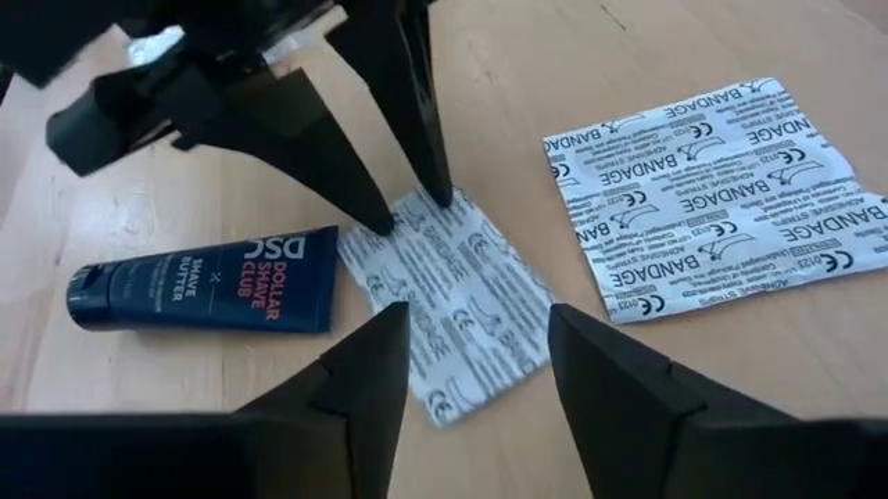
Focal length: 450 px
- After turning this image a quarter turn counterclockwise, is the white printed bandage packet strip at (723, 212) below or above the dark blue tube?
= above
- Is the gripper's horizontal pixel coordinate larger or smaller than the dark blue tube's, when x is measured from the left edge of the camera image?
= larger
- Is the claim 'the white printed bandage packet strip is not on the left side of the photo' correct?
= yes
